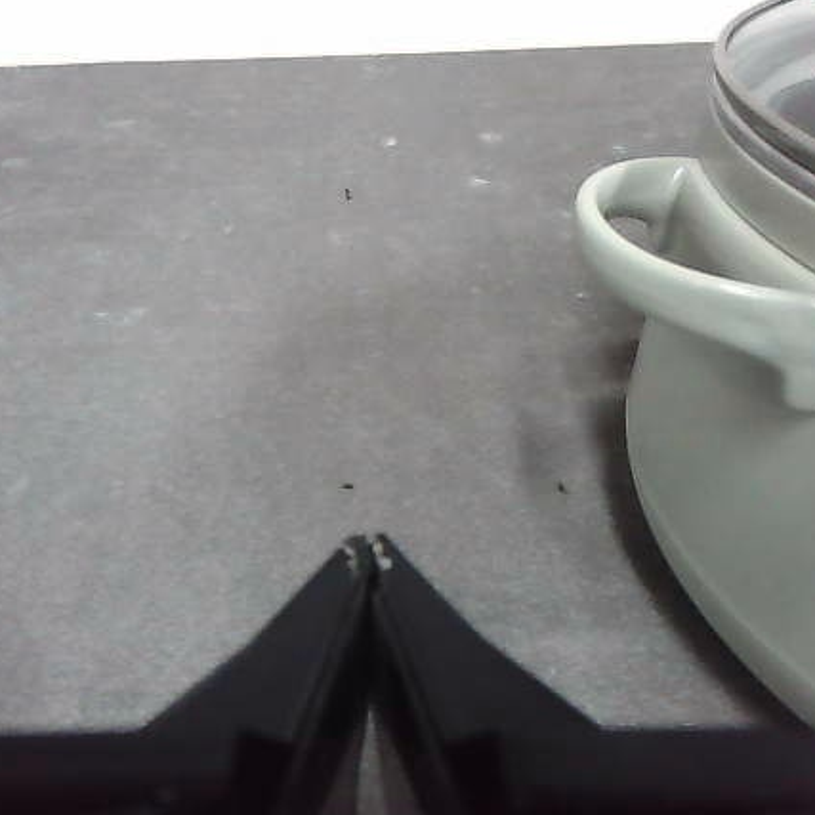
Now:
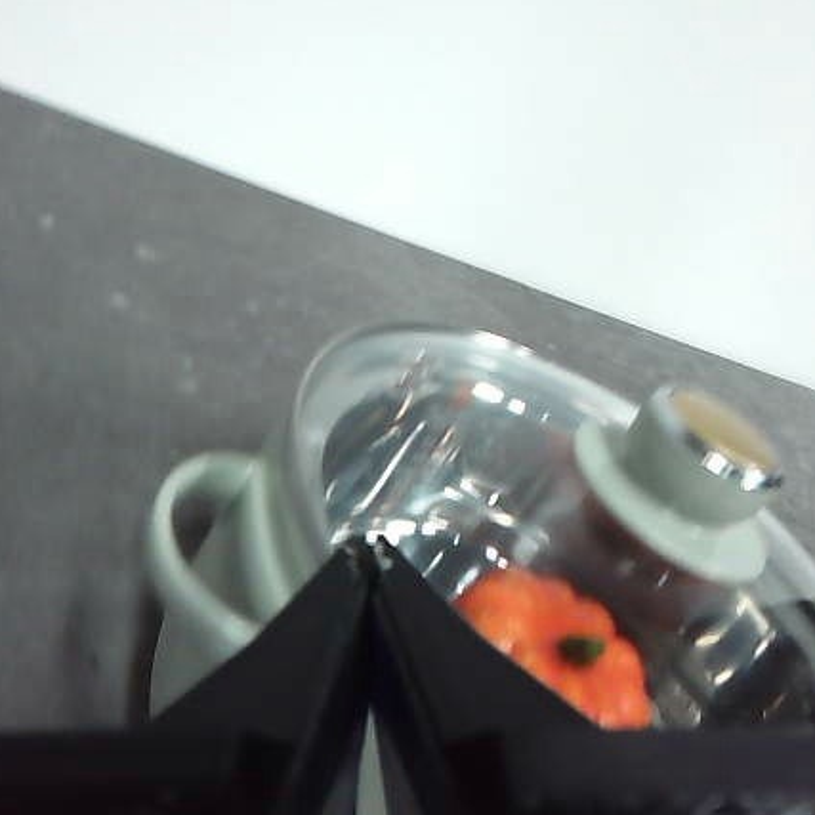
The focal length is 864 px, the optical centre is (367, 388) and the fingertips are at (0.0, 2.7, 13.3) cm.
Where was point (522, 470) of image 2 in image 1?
out of view
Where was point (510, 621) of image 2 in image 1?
out of view
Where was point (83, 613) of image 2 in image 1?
[535, 448]
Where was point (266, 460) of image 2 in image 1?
[698, 157]
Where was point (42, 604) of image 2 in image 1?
[491, 445]
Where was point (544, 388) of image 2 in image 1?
out of view
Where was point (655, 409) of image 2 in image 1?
out of view
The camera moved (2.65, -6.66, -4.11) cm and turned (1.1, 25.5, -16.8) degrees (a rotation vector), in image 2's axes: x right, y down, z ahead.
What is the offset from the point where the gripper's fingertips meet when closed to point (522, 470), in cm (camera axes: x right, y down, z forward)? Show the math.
In image 1: out of view, so can't triangulate
Depth by eye ~ 38.1 cm
Right of the camera = (x - centre x) * depth / focal length = (522 - 367) * 38.1 / 864 = 6.8 cm
Down from the camera = (y - centre y) * depth / focal length = (470 - 388) * 38.1 / 864 = 3.6 cm
Offset = (right, down, depth) - fingertips = (6.8, 3.6, 38.1) - (0.0, 2.7, 13.3) = (6.8, 0.9, 24.8) cm
Is that point where the fingertips would close? no
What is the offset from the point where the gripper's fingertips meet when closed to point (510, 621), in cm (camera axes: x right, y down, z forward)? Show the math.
In image 1: out of view, so can't triangulate
Depth by eye ~ 29.8 cm
Right of the camera = (x - centre x) * depth / focal length = (510 - 367) * 29.8 / 864 = 4.9 cm
Down from the camera = (y - centre y) * depth / focal length = (621 - 388) * 29.8 / 864 = 8.0 cm
Offset = (right, down, depth) - fingertips = (4.9, 8.0, 29.8) - (0.0, 2.7, 13.3) = (4.9, 5.3, 16.5) cm
Is that point where the fingertips would close? no
